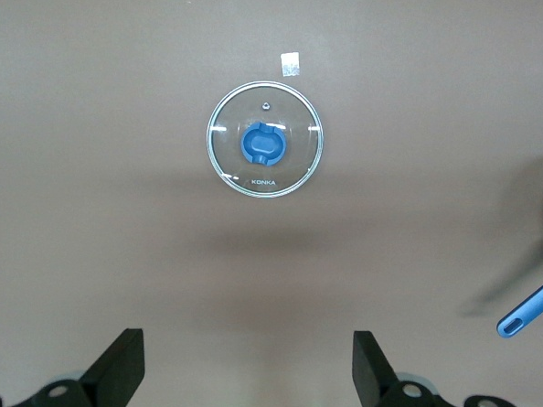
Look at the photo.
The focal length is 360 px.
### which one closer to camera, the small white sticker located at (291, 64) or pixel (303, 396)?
The small white sticker located at (291, 64).

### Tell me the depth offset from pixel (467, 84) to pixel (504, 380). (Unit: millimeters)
Around 140 mm.

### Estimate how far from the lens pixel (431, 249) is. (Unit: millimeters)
Around 575 mm.

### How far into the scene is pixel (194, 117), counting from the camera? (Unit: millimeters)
Around 520 mm.

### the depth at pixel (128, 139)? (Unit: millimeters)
Around 528 mm.

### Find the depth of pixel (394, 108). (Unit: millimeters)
Around 515 mm.

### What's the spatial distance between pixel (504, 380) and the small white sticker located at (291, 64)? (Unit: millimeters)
Around 675 mm.

